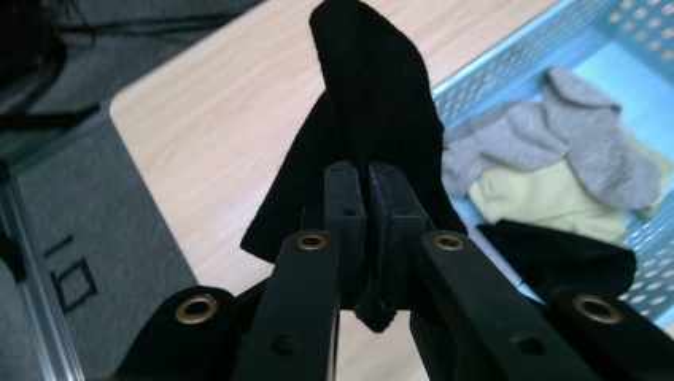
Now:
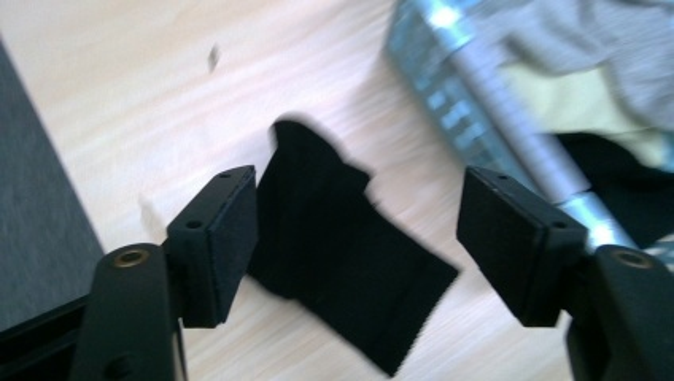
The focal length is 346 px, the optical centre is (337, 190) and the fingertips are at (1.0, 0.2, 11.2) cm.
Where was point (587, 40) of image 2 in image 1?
[549, 142]
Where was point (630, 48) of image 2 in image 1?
[584, 144]
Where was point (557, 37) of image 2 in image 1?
[526, 141]
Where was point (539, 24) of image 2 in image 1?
[511, 133]
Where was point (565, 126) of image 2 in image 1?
[538, 210]
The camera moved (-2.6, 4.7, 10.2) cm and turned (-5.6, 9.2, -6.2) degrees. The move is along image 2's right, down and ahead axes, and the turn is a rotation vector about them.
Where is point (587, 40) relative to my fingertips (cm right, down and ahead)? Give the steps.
Match in image 1: (549, 142)
Lens distortion: small
Corrected for the turn = (549, 142) rotated by (5.6, -9.2, 6.2) degrees = (487, 131)
Shift in x = 487 − 587 = -100 px
Pixels from centre = 487 − 337 = 150 px
Depth = (focal length × move right − pixels from centre × move ahead) / shift = (346 × (-2.6) − 150 × 10.2) / (-100) = (-899.6 − 1530) / (-100) = -2429.6 / (-100) = 24.3 cm
Right of the camera ≈ 17.8 cm
Down from the camera ≈ -10.7 cm
Offset = (right, down, depth) − fingertips = (17.8, -10.7, 24.3) − (1.0, 0.2, 11.2) = (16.8, -10.9, 13.1) cm
Between the fingers? no
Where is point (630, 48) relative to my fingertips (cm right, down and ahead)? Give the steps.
Match in image 1: (584, 144)
Lens distortion: small
Corrected for the turn = (584, 144) rotated by (5.6, -9.2, 6.2) degrees = (516, 137)
Shift in x = 516 − 630 = -114 px
Pixels from centre = 516 − 337 = 179 px
Depth = (focal length × move right − pixels from centre × move ahead) / shift = (346 × (-2.6) − 179 × 10.2) / (-114) = (-899.6 − 1825.8) / (-114) = -2725.4 / (-114) = 23.9 cm
Right of the camera ≈ 20.4 cm
Down from the camera ≈ -10.0 cm
Offset = (right, down, depth) − fingertips = (20.4, -10.0, 23.9) − (1.0, 0.2, 11.2) = (19.4, -10.2, 12.7) cm
Between the fingers? no
